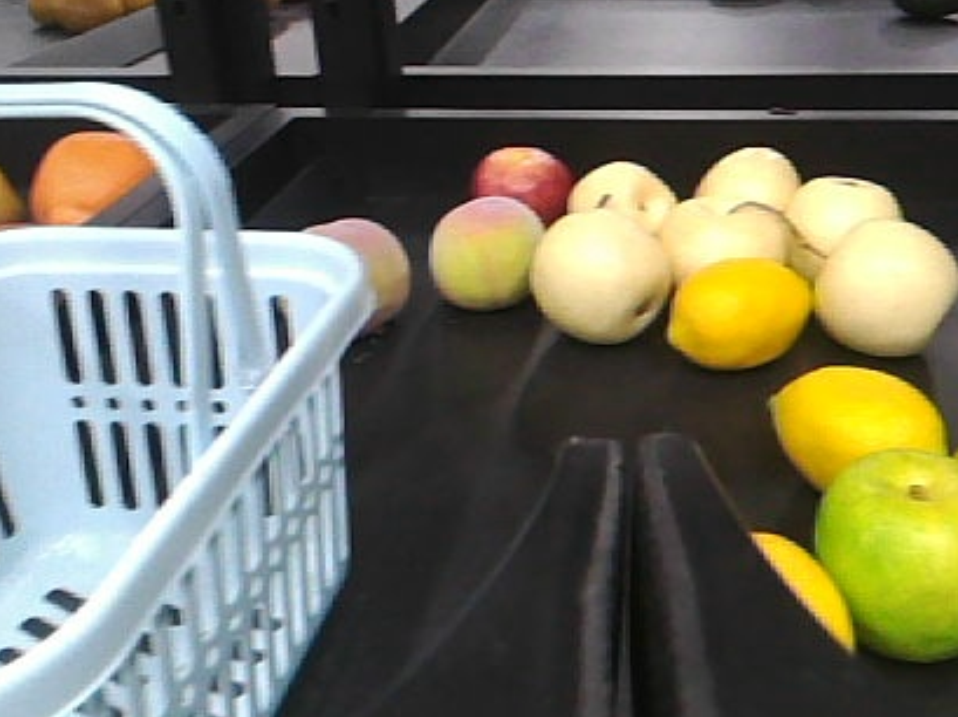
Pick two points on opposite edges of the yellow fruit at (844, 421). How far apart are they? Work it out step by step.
Actual size ≈ 7.3 cm
Edge pixels: (780, 440), (927, 397)
Size in pixels = √((927 − 780)² + (440 − 397)²) = 153 px
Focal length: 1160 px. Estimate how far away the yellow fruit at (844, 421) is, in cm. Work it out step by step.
Distance from the camera = focal length × actual size / size in pixels = 1160 × 7.3 / 153 = 55.3 cm
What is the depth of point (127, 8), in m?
1.535
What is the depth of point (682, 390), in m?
0.672
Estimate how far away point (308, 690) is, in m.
0.468
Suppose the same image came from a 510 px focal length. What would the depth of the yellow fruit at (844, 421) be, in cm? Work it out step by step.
Distance from the camera = focal length × actual size / size in pixels = 510 × 7.3 / 153 = 24.3 cm
